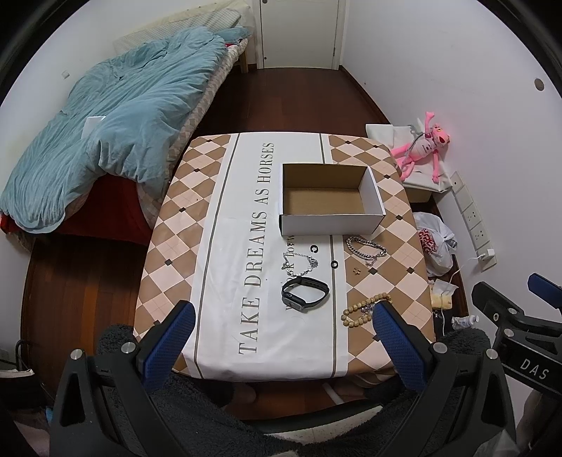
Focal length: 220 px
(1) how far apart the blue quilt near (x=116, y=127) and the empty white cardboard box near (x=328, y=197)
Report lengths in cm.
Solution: That's roughly 56.1 centimeters.
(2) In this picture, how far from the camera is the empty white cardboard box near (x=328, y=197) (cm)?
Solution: I'd estimate 44.0 centimeters.
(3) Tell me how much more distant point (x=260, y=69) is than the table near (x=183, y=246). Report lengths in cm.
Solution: Roughly 148.3 centimeters farther from the camera.
